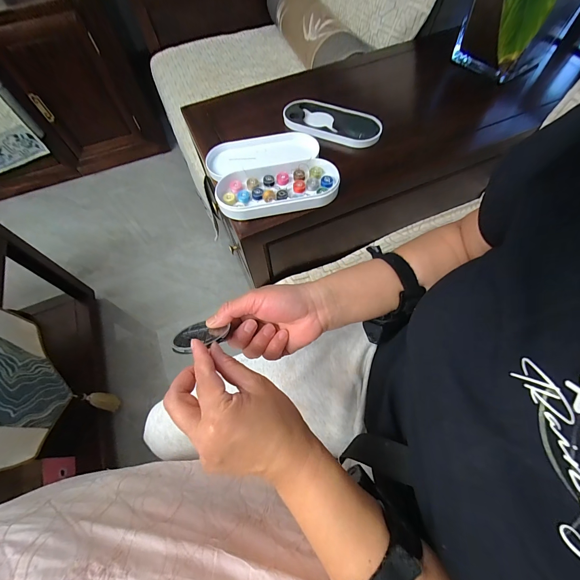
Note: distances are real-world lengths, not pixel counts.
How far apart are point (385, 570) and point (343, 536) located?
0.03 metres

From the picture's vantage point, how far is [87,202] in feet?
4.34

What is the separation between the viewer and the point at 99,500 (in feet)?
0.86

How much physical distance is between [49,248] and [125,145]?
541mm

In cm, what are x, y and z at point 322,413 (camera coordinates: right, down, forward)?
(4.3, 16.7, 38.8)

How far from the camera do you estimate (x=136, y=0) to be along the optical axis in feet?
3.00

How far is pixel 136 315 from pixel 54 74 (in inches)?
34.41

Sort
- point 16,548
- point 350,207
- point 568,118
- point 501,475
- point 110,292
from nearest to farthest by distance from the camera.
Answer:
point 501,475 < point 16,548 < point 568,118 < point 350,207 < point 110,292

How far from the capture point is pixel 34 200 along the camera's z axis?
122.8 cm

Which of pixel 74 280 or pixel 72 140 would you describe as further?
pixel 72 140

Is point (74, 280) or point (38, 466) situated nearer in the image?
point (38, 466)

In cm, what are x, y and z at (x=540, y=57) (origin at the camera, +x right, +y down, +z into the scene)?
(50.5, -46.9, 58.1)

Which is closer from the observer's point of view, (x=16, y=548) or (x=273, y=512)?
(x=16, y=548)

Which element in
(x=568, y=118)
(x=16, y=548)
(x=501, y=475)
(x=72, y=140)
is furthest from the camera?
(x=72, y=140)

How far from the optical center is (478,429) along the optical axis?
188 millimetres

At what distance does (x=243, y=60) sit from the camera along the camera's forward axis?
93.3 centimetres

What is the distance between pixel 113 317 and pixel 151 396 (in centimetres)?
33.3

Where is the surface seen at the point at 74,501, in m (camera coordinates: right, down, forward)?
(-0.194, 0.190, 0.260)

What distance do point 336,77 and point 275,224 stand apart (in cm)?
40.6

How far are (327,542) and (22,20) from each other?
144.8cm

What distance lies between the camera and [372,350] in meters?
0.38

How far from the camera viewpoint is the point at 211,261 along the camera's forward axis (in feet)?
3.58

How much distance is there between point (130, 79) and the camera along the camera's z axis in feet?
3.66
